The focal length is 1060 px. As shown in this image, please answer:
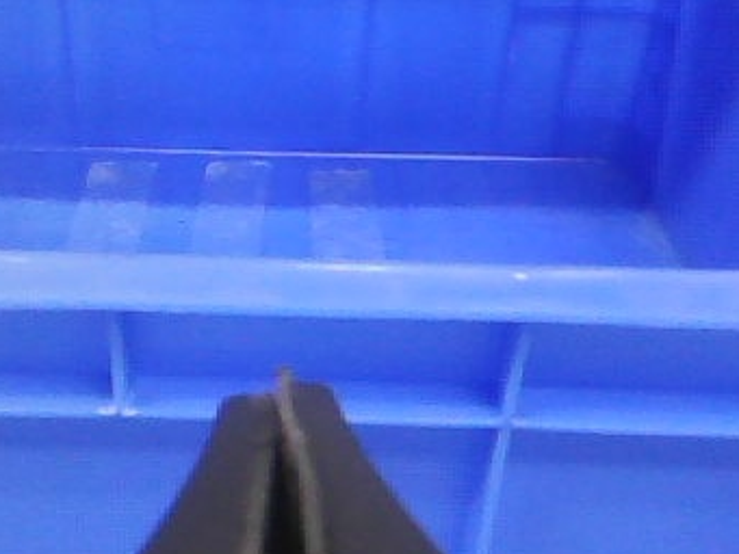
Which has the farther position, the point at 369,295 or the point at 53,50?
the point at 53,50

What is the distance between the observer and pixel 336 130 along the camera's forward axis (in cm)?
50.6

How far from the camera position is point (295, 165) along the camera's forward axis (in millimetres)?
506

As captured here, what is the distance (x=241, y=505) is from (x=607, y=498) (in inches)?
5.38

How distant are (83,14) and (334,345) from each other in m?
0.327

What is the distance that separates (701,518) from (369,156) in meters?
0.319

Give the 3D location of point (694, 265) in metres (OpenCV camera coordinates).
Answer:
(0.131, -0.006, 0.454)

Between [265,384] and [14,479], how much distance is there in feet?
0.175

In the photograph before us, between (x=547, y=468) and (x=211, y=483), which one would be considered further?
(x=547, y=468)

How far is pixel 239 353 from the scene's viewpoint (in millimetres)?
184

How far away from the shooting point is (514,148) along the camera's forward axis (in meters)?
0.519

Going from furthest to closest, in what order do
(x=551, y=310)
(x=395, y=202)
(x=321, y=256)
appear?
(x=395, y=202)
(x=321, y=256)
(x=551, y=310)

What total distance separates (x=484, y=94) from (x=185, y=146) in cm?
14.4

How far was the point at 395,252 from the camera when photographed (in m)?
0.464

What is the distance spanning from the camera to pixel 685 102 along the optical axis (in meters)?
0.461

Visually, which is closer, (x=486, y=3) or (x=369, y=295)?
(x=369, y=295)

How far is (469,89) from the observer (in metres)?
0.498

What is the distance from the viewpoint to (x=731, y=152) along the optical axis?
41.8cm

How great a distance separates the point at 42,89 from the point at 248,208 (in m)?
0.113

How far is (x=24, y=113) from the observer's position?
0.487 meters

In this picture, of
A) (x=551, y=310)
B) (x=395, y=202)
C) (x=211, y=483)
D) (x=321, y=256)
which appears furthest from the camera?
(x=395, y=202)

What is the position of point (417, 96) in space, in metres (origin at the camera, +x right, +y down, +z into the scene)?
(0.022, -0.084, 0.498)

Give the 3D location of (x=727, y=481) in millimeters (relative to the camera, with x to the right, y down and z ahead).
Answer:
(65, 37, 211)
